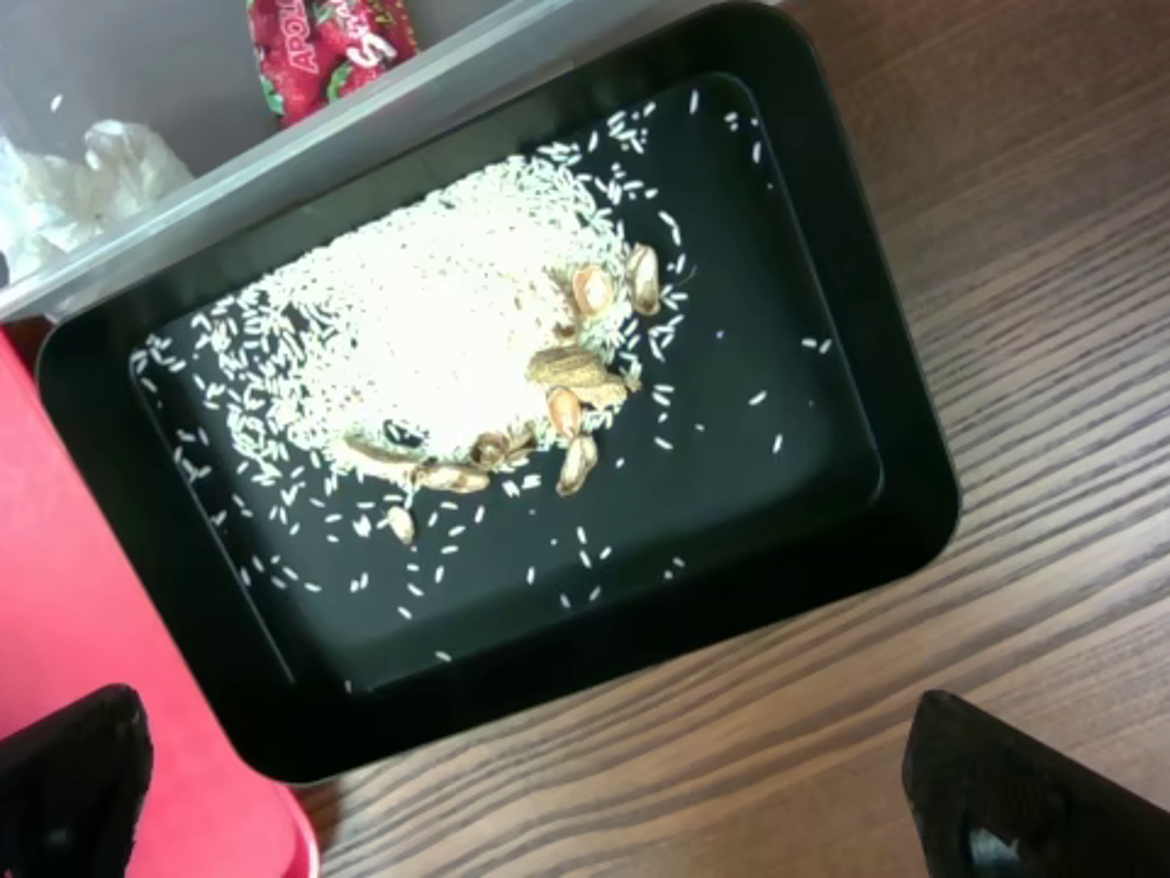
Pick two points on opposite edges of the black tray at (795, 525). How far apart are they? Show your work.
Actual size ≈ 27.2 cm
Edge pixels: (152, 592), (882, 258)
Size in the image = √((882 − 152)² + (592 − 258)²) = 803 px
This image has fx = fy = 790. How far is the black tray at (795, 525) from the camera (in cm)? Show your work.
Distance = focal length × actual size ÷ size in the image = 790 × 27.2 ÷ 803 = 26.8 cm
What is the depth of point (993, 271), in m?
0.272
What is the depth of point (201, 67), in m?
0.272
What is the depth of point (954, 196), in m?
0.267
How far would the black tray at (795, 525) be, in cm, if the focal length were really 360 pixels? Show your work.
Distance = focal length × actual size ÷ size in the image = 360 × 27.2 ÷ 803 = 12.2 cm
